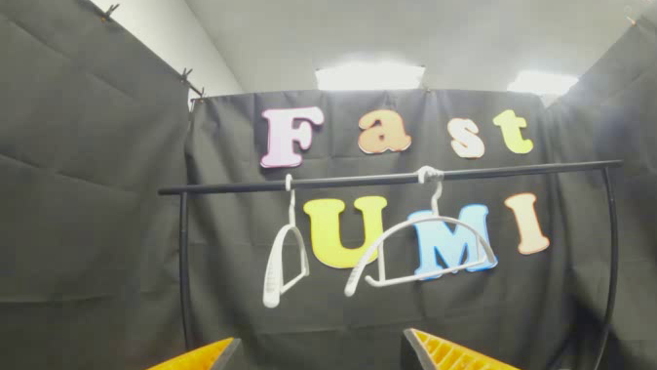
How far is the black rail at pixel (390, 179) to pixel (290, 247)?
74.6 cm
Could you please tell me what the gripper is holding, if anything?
The gripper does not appear to be holding anything.
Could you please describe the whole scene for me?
Two white hangers hang from a black rail in a space enclosed by dark fabric. Behind them, colourful letters on the fabric spell "Fast UMI", and bright lights shine from the ceiling above. Two yellow-orange gripper fingers are partly visible at the bottom edge of the view.
